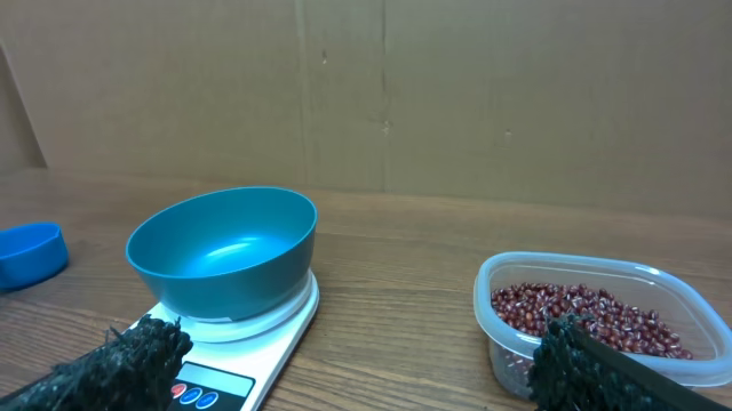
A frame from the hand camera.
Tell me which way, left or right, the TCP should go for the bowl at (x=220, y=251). Left.
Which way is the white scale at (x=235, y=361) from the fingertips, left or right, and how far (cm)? Left by 10.4 centimeters.
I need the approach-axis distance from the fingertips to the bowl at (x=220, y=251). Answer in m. 0.275 meters.
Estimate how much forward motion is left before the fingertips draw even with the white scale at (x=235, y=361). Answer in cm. 14.6 centimeters.
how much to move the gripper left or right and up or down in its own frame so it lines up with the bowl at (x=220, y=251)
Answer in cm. Left by 15.8 centimeters, down by 14.5 centimeters.
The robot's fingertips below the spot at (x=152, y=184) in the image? Yes.
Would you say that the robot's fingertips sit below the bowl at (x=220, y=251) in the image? Yes.
